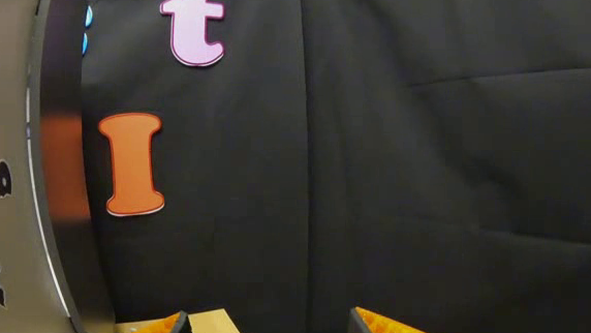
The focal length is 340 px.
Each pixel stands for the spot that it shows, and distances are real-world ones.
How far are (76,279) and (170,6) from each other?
727 millimetres

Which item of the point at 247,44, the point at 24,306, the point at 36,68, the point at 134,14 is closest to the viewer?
the point at 24,306

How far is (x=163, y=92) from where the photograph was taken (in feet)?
2.355

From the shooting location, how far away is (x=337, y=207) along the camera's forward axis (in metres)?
0.877

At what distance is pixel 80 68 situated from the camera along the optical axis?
1.715 ft

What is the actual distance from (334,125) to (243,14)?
16.87 inches

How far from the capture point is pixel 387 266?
2.405 ft

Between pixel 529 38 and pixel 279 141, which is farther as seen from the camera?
pixel 279 141

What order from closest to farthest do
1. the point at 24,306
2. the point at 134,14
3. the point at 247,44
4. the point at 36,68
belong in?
the point at 24,306, the point at 36,68, the point at 134,14, the point at 247,44

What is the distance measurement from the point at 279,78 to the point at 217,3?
0.293 meters

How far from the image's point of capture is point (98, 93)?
634mm

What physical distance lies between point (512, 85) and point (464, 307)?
49.8cm

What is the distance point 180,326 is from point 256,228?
75.4cm

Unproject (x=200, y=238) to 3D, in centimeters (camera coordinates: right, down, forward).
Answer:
(-23.8, 20.8, 79.3)

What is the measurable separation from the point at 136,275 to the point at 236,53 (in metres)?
0.700

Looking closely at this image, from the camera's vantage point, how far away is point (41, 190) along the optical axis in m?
0.311

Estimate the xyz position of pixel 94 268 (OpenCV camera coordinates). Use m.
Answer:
(-0.395, 0.233, 0.536)

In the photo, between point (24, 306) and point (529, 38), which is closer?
point (24, 306)

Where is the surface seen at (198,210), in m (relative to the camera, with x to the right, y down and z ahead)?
(-0.239, 0.125, 0.785)

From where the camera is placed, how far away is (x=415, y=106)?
2.174 feet

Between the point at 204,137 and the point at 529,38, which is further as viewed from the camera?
the point at 204,137

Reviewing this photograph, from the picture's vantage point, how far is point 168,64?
71.6 centimetres

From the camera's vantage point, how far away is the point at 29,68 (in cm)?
27.6
